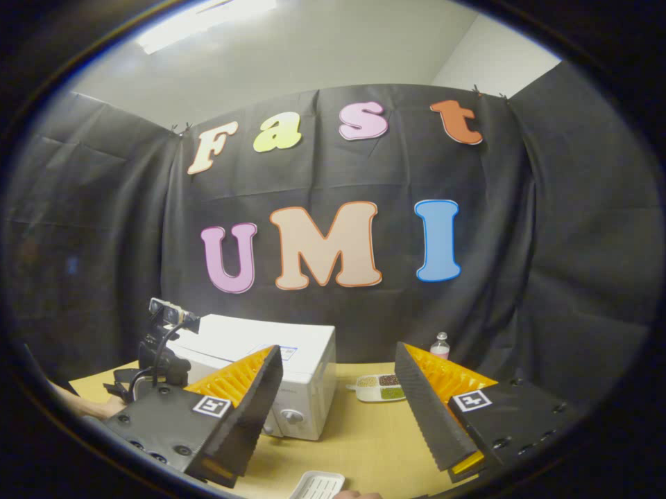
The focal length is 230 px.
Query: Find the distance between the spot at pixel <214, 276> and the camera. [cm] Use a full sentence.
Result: The spot at pixel <214, 276> lies at roughly 79.4cm from the camera.
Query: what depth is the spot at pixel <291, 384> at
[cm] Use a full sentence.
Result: From where the picture was taken, the spot at pixel <291, 384> is about 28.0cm away.
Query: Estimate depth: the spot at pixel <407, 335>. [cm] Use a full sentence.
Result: From the viewpoint of this photo, the spot at pixel <407, 335> is 67.8cm away.
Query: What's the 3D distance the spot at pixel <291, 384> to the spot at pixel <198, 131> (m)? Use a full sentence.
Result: The vector from the spot at pixel <291, 384> to the spot at pixel <198, 131> has a length of 1.294m.
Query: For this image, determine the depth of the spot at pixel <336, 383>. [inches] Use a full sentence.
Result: From the viewpoint of this photo, the spot at pixel <336, 383> is 21.8in away.
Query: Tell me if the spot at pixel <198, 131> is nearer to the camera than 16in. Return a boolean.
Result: False
